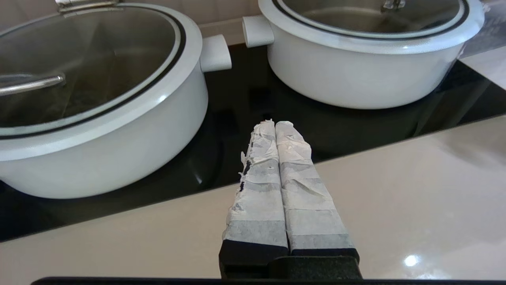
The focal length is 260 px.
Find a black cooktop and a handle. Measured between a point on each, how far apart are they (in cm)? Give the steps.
Black cooktop: at (252, 98), depth ≈ 44.0 cm
Handle: at (259, 35), depth ≈ 39.1 cm
Difference in the image plane ≈ 8.9 cm
Depth difference = 44.0 - 39.1 = 4.9 cm
Straight-line distance = √(difference in the image plane² + depth difference²) = √(8.9² + 4.9²) = 10.2 cm
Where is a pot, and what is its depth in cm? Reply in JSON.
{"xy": [362, 54], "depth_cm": 33.1}
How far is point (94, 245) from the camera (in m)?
0.29
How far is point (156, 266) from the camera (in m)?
0.27
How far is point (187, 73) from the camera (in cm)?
29.9
